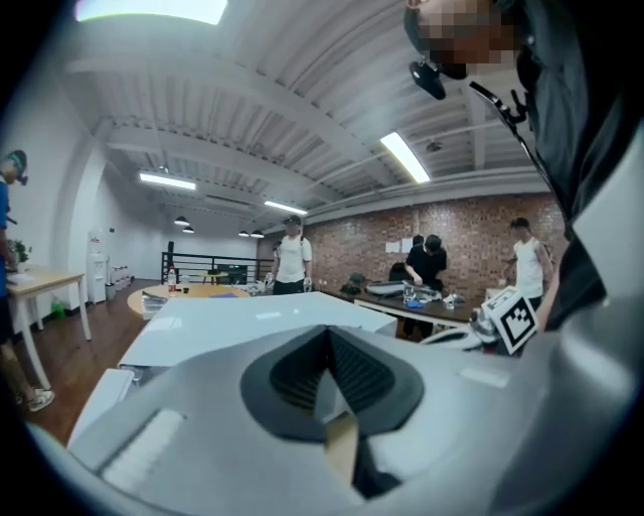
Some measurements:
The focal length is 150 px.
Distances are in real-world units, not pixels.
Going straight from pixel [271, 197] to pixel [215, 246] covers 2.49 m.
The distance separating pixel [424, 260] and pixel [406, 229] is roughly 1.52 m.
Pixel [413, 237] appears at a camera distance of 2.83 m.
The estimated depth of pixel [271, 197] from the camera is 4.47 m.
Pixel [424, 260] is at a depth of 1.63 m.
